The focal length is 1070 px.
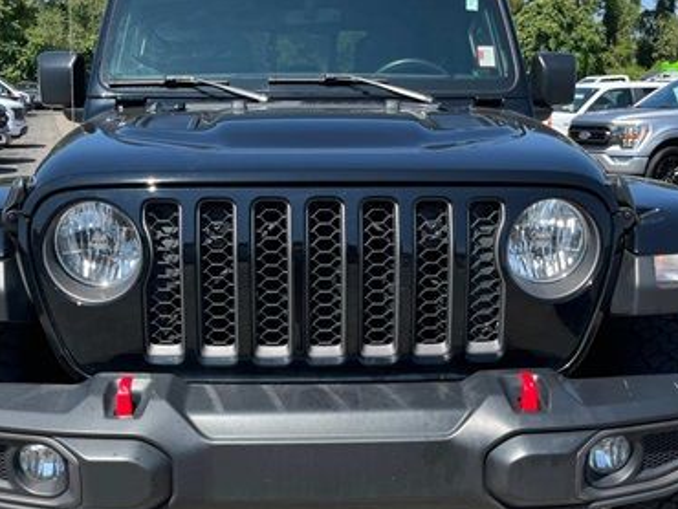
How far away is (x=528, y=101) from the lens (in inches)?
153

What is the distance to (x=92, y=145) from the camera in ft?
9.00

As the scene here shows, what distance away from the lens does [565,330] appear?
253 cm

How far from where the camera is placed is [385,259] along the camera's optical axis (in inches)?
96.3

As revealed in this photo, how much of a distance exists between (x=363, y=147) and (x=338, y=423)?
2.28 ft

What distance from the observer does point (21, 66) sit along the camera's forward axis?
178ft

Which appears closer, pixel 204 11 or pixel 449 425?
pixel 449 425

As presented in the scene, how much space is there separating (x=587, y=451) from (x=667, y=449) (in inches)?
11.9

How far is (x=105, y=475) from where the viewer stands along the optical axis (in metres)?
2.26

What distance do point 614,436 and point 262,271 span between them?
2.84ft

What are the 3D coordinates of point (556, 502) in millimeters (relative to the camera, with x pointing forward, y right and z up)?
(2336, 477, -546)

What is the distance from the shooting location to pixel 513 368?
100 inches

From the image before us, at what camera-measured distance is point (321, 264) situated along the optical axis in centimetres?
245

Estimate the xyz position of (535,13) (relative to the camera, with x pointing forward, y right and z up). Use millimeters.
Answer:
(55379, 10096, 12345)

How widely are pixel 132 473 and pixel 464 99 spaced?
6.69 ft

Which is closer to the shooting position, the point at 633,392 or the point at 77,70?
the point at 633,392

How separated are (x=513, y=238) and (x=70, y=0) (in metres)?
68.7

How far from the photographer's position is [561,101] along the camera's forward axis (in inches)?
161

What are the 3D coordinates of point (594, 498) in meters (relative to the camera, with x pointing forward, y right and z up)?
(2.38, 0.57, -0.55)

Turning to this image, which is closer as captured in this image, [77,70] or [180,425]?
[180,425]

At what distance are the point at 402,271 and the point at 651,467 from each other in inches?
29.5
